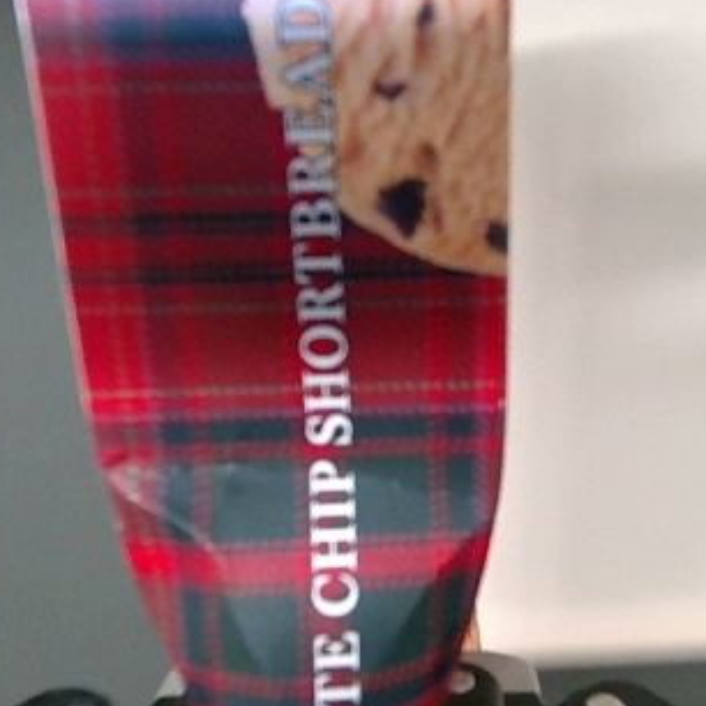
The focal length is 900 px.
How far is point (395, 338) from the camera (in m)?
0.078
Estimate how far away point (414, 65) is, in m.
0.072
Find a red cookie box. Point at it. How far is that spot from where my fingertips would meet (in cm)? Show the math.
Where the fingertips would meet: pixel (355, 601), depth ≈ 16.3 cm
Red cookie box: pixel (303, 374), depth ≈ 7.8 cm
Ahead = object depth - fingertip depth = 7.8 - 16.3 = -8.5 cm
Right of the fingertips ≈ 0.2 cm
Down from the fingertips ≈ -4.7 cm
Straight-line distance = √(ahead² + right² + down²) = √((-8.5)² + 0.2² + (-4.7)²) = 9.7 cm
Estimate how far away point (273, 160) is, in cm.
7.4
